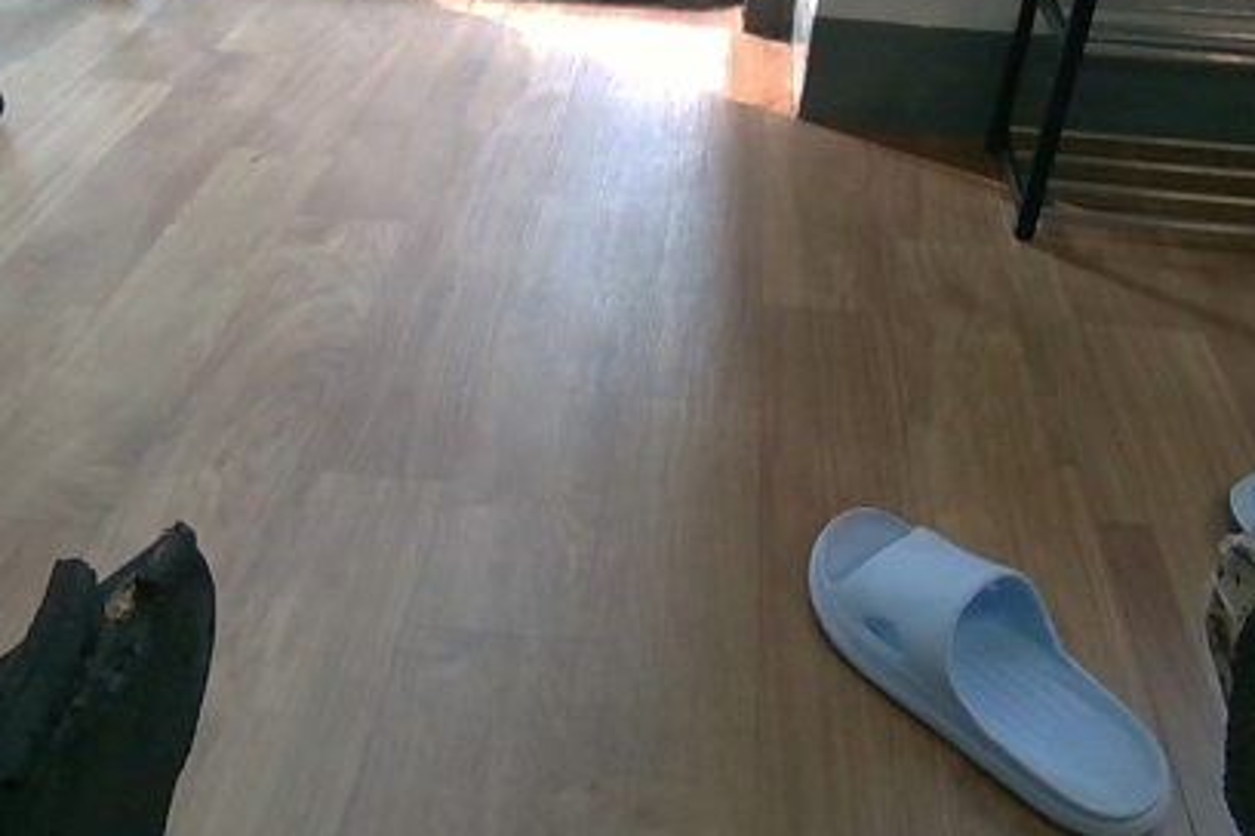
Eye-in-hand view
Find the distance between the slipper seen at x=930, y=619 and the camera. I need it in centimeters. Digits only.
68.6

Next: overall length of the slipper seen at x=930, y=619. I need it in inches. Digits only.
9.4

